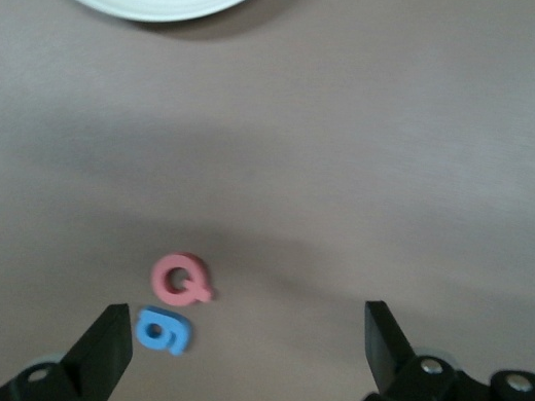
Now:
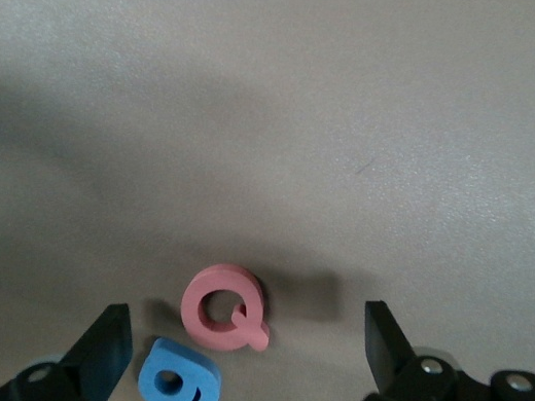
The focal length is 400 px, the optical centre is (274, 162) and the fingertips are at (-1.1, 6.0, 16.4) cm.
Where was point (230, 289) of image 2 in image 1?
[182, 267]
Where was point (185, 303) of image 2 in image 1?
[153, 278]
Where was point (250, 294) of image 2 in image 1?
[194, 269]
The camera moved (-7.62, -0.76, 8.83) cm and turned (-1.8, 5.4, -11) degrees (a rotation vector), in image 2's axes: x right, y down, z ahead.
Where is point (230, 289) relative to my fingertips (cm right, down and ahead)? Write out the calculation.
Match in image 1: (182, 267)
Lens distortion: small
With the camera's turn undone = (182, 267) rotated by (1.8, -5.4, 11) degrees = (125, 233)
Parallax in x = 125 - 230 = -105 px
Pixels from centre = 125 - 274 = -149 px
Depth = (focal length * move right - pixels from centre * move ahead) / parallax = (400 * (-7.62) - (-149) * 8.83) / (-105) = (-3048 - (-1315.67)) / (-105) = -1732.33 / (-105) = 16.5 cm
Right of the camera = (x - centre x) * depth / focal length = (230 - 274) * 16.5 / 400 = -1.8 cm
Down from the camera = (y - centre y) * depth / focal length = (289 - 162) * 16.5 / 400 = 5.2 cm
Offset = (right, down, depth) - fingertips = (-1.8, 5.2, 16.5) - (-1.1, 6.0, 16.4) = (-0.7, -0.8, 0.1) cm
Between the fingers? yes
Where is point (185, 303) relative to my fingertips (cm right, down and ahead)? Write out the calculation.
Match in image 1: (153, 278)
Lens distortion: small
With the camera's turn undone = (153, 278) rotated by (1.8, -5.4, 11) degrees = (92, 239)
Parallax in x = 92 - 185 = -93 px
Pixels from centre = 92 - 274 = -182 px
Depth = (focal length * move right - pixels from centre * move ahead) / parallax = (400 * (-7.62) - (-182) * 8.83) / (-93) = (-3048 - (-1607.06)) / (-93) = -1440.94 / (-93) = 15.5 cm
Right of the camera = (x - centre x) * depth / focal length = (185 - 274) * 15.5 / 400 = -3.4 cm
Down from the camera = (y - centre y) * depth / focal length = (303 - 162) * 15.5 / 400 = 5.5 cm
Offset = (right, down, depth) - fingertips = (-3.4, 5.5, 15.5) - (-1.1, 6.0, 16.4) = (-2.3, -0.5, -0.9) cm
Between the fingers? maybe
